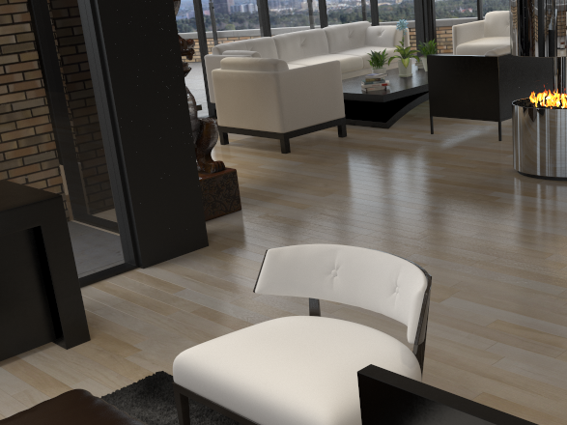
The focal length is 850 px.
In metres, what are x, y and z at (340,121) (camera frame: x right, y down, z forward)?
(0.56, -0.89, 8.34)

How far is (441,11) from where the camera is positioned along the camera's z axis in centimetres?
1253

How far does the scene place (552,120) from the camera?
5970 millimetres

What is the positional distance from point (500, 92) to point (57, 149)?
414 centimetres

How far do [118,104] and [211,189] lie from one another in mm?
1253

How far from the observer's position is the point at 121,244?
205 inches

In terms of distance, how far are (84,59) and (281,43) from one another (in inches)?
228

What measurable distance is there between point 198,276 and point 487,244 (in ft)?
5.56

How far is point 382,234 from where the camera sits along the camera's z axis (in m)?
5.34

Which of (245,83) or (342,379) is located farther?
(245,83)

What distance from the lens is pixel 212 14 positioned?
10199mm

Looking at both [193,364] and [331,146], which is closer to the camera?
[193,364]

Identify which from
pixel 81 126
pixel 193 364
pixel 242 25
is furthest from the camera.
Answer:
pixel 242 25

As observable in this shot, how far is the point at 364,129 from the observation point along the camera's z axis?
8.67 m

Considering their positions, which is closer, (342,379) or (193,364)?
(342,379)

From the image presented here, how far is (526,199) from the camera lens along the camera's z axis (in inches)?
226

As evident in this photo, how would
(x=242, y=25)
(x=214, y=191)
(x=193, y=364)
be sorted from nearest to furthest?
(x=193, y=364) → (x=214, y=191) → (x=242, y=25)

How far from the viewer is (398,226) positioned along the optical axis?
5.46m

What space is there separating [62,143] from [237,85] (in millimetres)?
3529

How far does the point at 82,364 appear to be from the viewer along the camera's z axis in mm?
3981

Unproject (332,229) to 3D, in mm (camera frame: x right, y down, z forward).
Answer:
(322, 111, 5552)

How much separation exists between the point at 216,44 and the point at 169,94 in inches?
209

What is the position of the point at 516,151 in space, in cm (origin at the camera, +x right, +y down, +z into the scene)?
(175, -46, 633)
